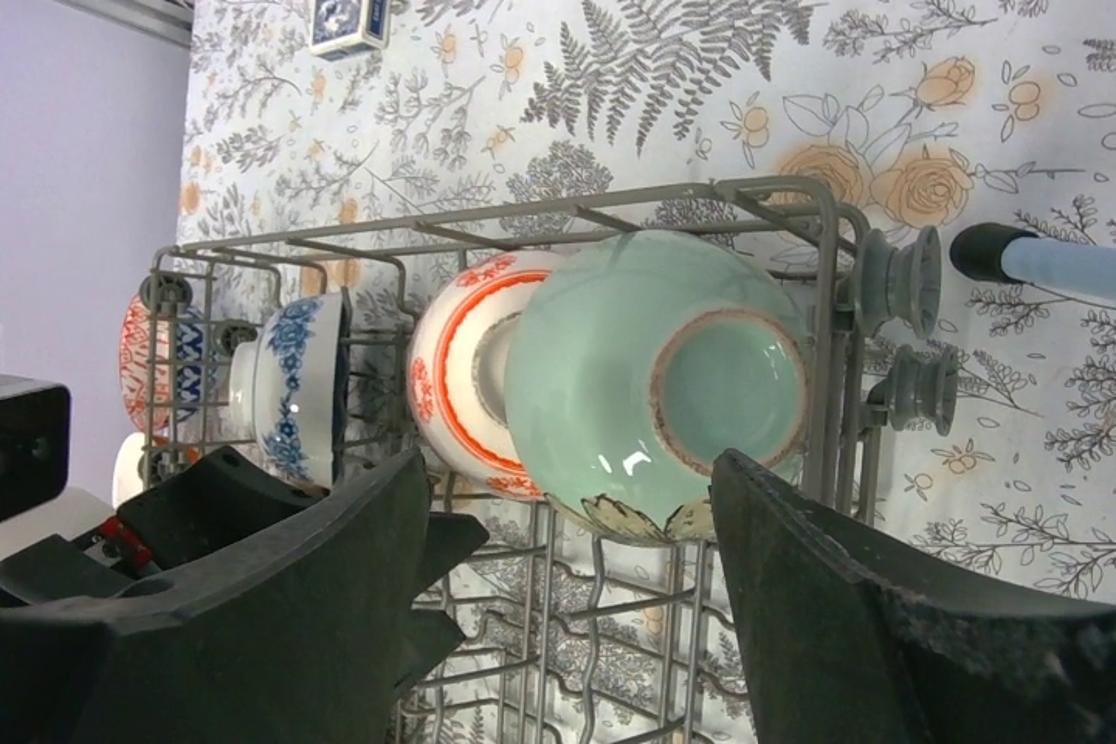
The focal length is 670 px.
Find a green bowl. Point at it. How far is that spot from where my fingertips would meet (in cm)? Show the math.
Where the fingertips would meet: pixel (568, 462), depth ~ 14.9 cm
Green bowl: pixel (659, 355), depth ~ 19.4 cm
Ahead = object depth - fingertip depth = 19.4 - 14.9 = 4.5 cm
Right of the fingertips ~ 2.6 cm
Down from the fingertips ~ -2.5 cm
Distance = sqrt(ahead**2 + right**2 + down**2) = sqrt(4.5**2 + 2.6**2 + (-2.5)**2) = 5.8 cm
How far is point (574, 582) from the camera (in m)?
0.344
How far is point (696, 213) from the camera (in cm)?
30.3
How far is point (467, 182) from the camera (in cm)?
39.2
